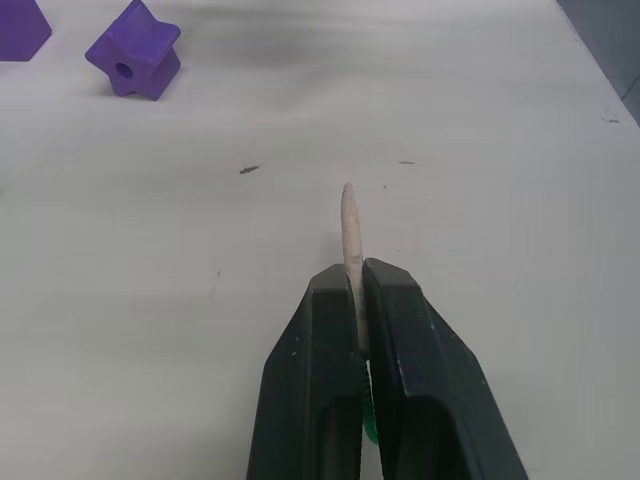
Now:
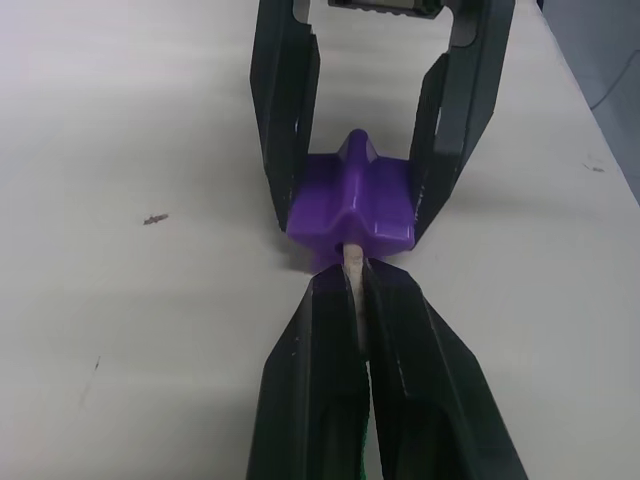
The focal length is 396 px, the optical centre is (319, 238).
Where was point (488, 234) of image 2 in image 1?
[519, 172]
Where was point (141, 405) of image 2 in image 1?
[256, 297]
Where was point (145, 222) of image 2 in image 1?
[240, 172]
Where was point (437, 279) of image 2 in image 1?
[479, 206]
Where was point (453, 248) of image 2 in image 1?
[491, 183]
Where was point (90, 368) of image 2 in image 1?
[214, 274]
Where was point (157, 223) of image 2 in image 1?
[250, 172]
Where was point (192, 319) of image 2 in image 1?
[287, 239]
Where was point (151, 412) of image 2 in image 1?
[265, 302]
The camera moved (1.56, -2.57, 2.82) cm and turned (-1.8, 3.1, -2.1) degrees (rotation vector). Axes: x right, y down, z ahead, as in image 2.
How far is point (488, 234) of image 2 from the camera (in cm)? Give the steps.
Match in image 1: (519, 172)
Lens distortion: small
With the camera's turn undone = (519, 172) rotated by (1.8, -3.1, 2.1) degrees = (496, 168)
Parallax in y = 168 - 234 = -66 px
Pixels from centre = 168 - 238 = -70 px
Depth = (focal length × move down - pixels from centre × move ahead) / parallax = (396 × (-2.57) - (-70) × 2.82) / (-66) = (-1017.72 - (-197.4)) / (-66) = -820.32 / (-66) = 12.4 cm
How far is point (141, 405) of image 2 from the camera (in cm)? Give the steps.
Match in image 1: (256, 297)
Lens distortion: small
With the camera's turn undone = (256, 297) rotated by (1.8, -3.1, 2.1) degrees = (232, 282)
Parallax in y = 282 - 405 = -123 px
Pixels from centre = 282 - 238 = 44 px
Depth = (focal length × move down - pixels from centre × move ahead) / parallax = (396 × (-2.57) - 44 × 2.82) / (-123) = (-1017.72 - 124.08) / (-123) = -1141.8 / (-123) = 9.3 cm
